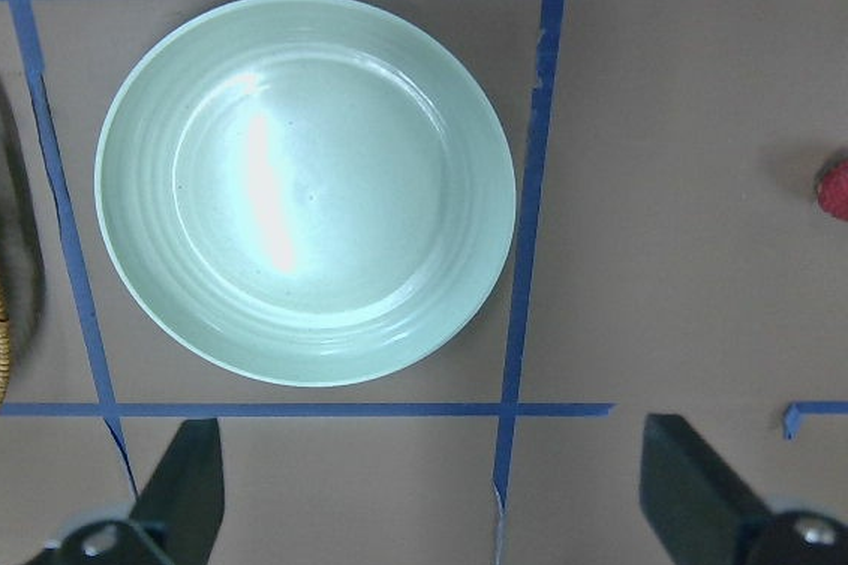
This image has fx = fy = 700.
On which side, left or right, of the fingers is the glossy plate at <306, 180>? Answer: left
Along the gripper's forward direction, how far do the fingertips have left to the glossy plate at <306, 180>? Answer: 19.2 cm
